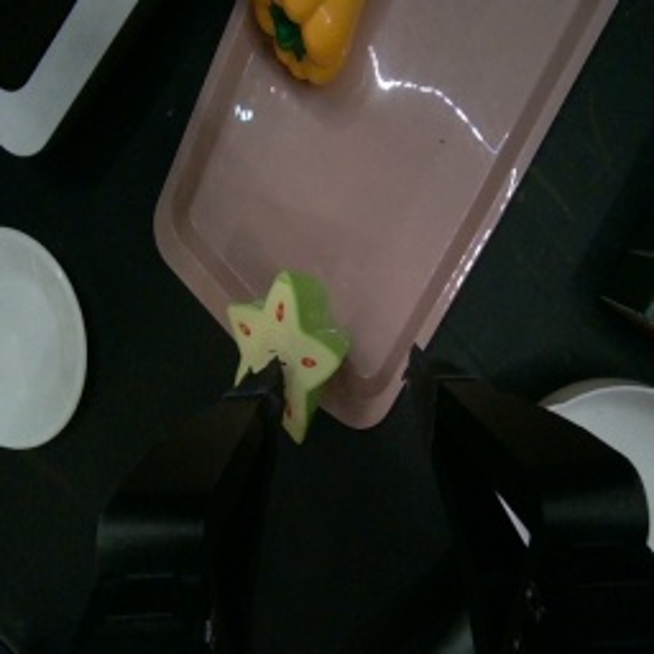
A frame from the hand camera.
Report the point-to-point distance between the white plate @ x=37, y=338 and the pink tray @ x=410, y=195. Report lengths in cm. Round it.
22

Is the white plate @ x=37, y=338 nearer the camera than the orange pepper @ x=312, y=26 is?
no

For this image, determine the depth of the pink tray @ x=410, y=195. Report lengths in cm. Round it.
20

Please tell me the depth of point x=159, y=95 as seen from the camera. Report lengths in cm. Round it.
21

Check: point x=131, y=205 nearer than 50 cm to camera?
yes

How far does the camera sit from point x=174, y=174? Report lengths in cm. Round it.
20

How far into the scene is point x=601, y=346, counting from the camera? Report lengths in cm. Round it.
21

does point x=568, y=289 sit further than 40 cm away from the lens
no

